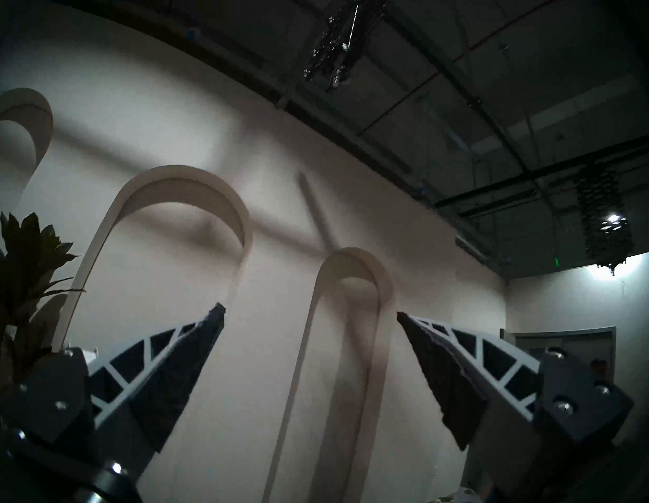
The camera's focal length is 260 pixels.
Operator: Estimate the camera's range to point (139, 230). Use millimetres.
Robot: 1390
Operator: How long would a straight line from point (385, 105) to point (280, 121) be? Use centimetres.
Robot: 208.1
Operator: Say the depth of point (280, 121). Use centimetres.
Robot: 187.3
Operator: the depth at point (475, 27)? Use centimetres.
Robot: 214.1
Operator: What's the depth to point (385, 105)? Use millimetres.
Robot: 3296
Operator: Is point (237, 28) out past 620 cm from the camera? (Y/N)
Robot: N.
